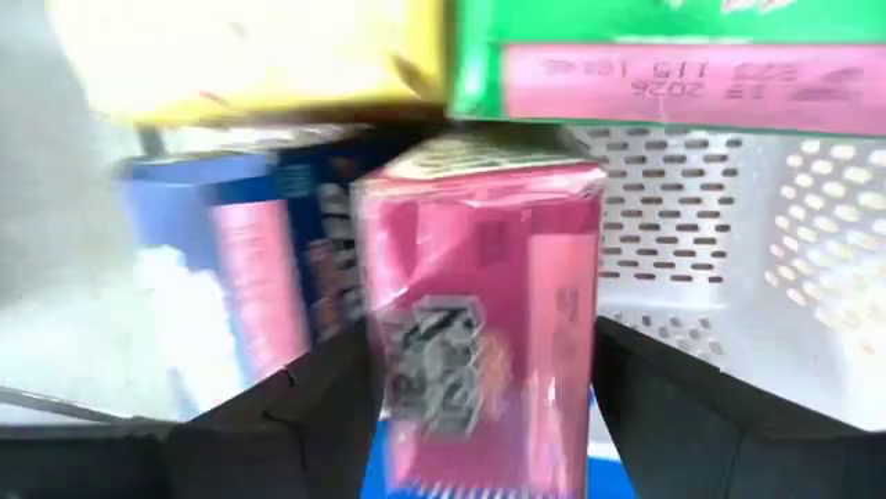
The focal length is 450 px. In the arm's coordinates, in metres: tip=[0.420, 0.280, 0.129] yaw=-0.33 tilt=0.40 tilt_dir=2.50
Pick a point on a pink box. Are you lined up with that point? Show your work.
Pink box: at (478, 319)
Going straight down, the gripper lands at: (488, 332)
Error right in the picture ≈ 0.007 m (as if seen from straight overhead; perspective puts the point's pixel left of the landing spot)
Error up in the picture ≈ 0.015 m
Picture right, in the arm's axes = (cos(yaw), sin(yaw)) = (cos(-0.33), sin(-0.33)) = (0.946, -0.324)
Picture up, in the arm's axes = (-sin(yaw), cos(yaw)) = (0.324, 0.946)
Move = error right × picture right + error up × picture up = 0.007 × (0.946, -0.324) + 0.015 × (0.324, 0.946) = (0.011, 0.012) m
Target = tip + move = (0.420, 0.280) + (0.011, 0.012) = (0.431, 0.292) m
Length of the move = √(0.011² + 0.012²) = 0.016 m
Lined up (within 0.02 m)? 0.016 < 0.02, so yes
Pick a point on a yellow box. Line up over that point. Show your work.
Yellow box: at (251, 57)
Going straight down, the gripper lands at: (488, 332)
Error right in the picture ≈ -0.031 m
Error up in the picture ≈ 0.059 m
Picture right, in the arm's axes = (cos(yaw), sin(yaw)) = (cos(-0.33), sin(-0.33)) = (0.946, -0.324)
Picture up, in the arm's axes = (-sin(yaw), cos(yaw)) = (0.324, 0.946)
Move = error right × picture right + error up × picture up = -0.031 × (0.946, -0.324) + 0.059 × (0.324, 0.946) = (-0.010, 0.066) m
Target = tip + move = (0.420, 0.280) + (-0.010, 0.066) = (0.410, 0.346) m
Length of the move = √((-0.010)² + 0.066²) = 0.067 m
Lined up before moving (within 0.02 m)? 0.067 ≥ 0.02, so no
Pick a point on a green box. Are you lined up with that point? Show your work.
Green box: at (665, 63)
Going straight down, the gripper lands at: (488, 332)
Error right in the picture ≈ 0.033 m
Error up in the picture ≈ 0.055 m
Picture right, in the arm's axes = (cos(yaw), sin(yaw)) = (cos(-0.33), sin(-0.33)) = (0.946, -0.324)
Picture up, in the arm's axes = (-sin(yaw), cos(yaw)) = (0.324, 0.946)
Move = error right × picture right + error up × picture up = 0.033 × (0.946, -0.324) + 0.055 × (0.324, 0.946) = (0.049, 0.041) m
Target = tip + move = (0.420, 0.280) + (0.049, 0.041) = (0.469, 0.321) m
Length of the move = √(0.049² + 0.041²) = 0.064 m
Lined up (within 0.02 m)? 0.064 ≥ 0.02, so no
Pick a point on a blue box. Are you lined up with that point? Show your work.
Blue box: at (237, 264)
Going straight down, the gripper lands at: (488, 332)
Error right in the picture ≈ -0.041 m
Error up in the picture ≈ 0.022 m
Picture right, in the arm's axes = (cos(yaw), sin(yaw)) = (cos(-0.33), sin(-0.33)) = (0.946, -0.324)
Picture up, in the arm's axes = (-sin(yaw), cos(yaw)) = (0.324, 0.946)
Move = error right × picture right + error up × picture up = -0.041 × (0.946, -0.324) + 0.022 × (0.324, 0.946) = (-0.032, 0.034) m
Target = tip + move = (0.420, 0.280) + (-0.032, 0.034) = (0.388, 0.314) m
Length of the move = √((-0.032)² + 0.034²) = 0.047 m
Lined up (within 0.02 m)? 0.047 ≥ 0.02, so no
